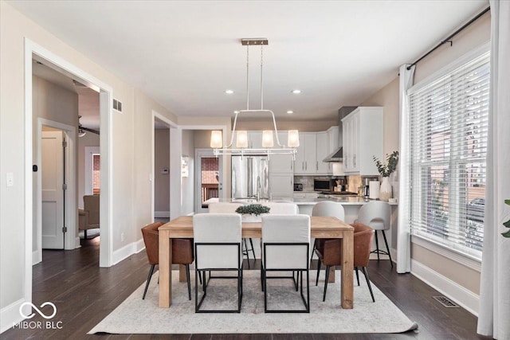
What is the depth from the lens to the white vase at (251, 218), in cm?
351.8
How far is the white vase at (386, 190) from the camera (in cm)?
488.7
